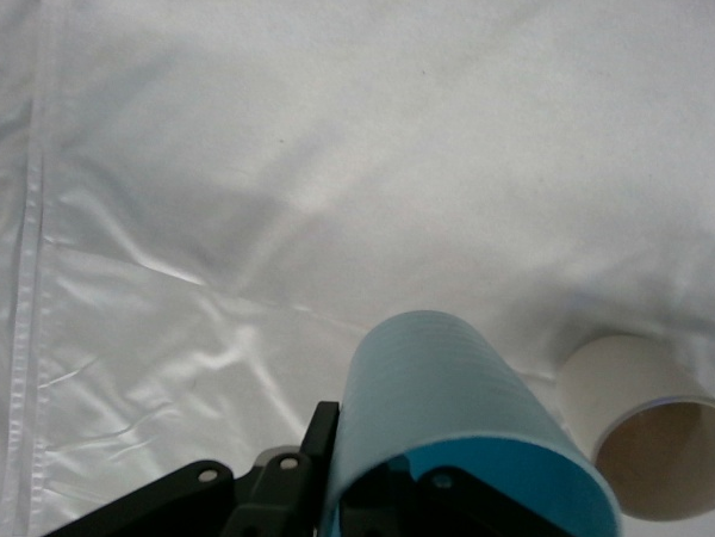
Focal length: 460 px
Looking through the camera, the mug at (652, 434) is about 32.3 cm away.
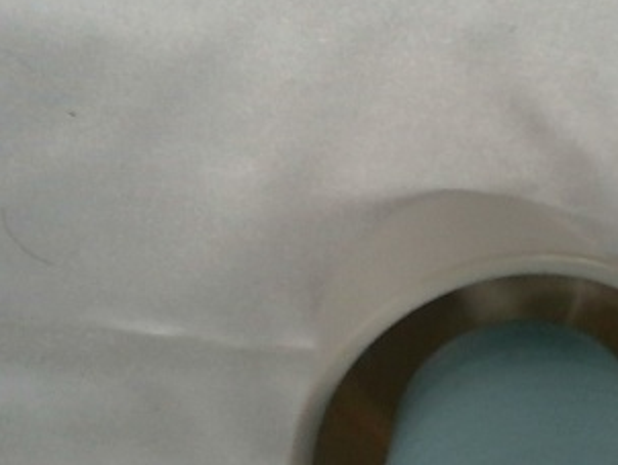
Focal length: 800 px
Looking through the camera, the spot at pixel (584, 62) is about 21.4 cm away.
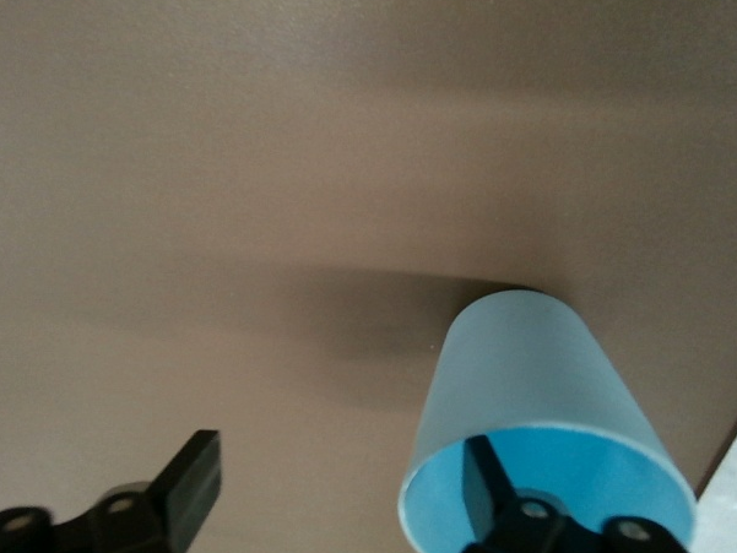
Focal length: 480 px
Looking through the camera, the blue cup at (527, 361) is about 13.5 cm away.
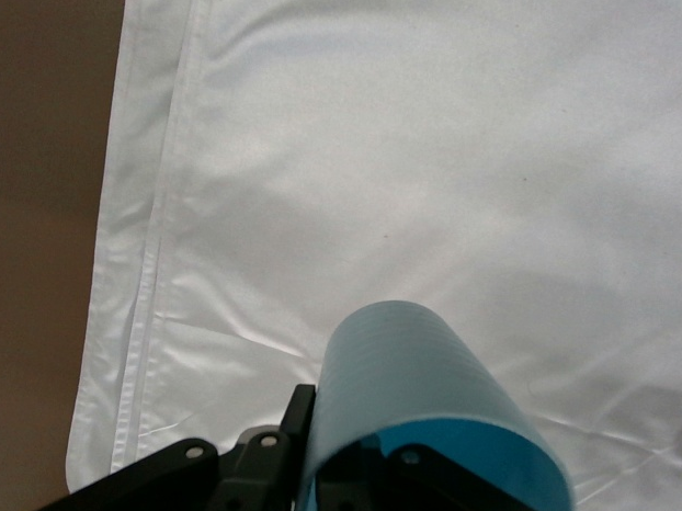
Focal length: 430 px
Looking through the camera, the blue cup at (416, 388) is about 12.0 cm away.
